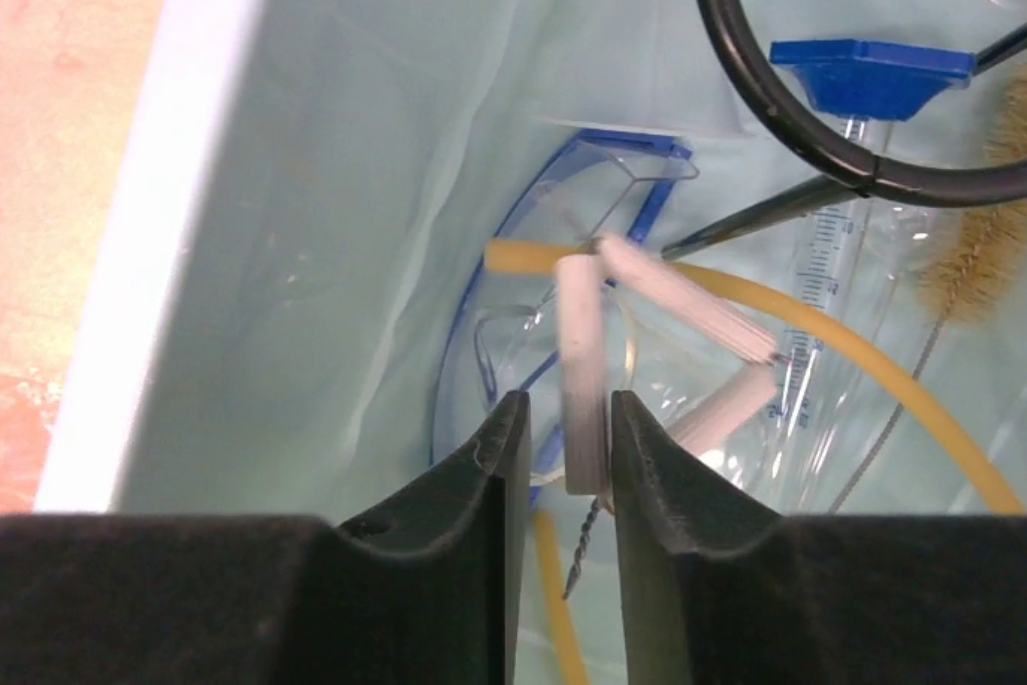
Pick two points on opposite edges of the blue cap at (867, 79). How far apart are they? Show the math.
Actual size ≈ 4.3 cm
Endpoints: (794, 74), (962, 86)
Size in the image = √((962 − 794)² + (86 − 74)²) = 168 px
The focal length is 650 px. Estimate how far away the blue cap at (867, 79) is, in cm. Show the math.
Distance = focal length × actual size ÷ size in the image = 650 × 4.3 ÷ 168 = 16.6 cm
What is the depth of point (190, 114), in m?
0.08
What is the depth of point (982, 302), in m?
0.21
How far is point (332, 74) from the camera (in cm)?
9.5
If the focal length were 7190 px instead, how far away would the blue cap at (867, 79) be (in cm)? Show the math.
Distance = focal length × actual size ÷ size in the image = 7190 × 4.3 ÷ 168 = 184.0 cm
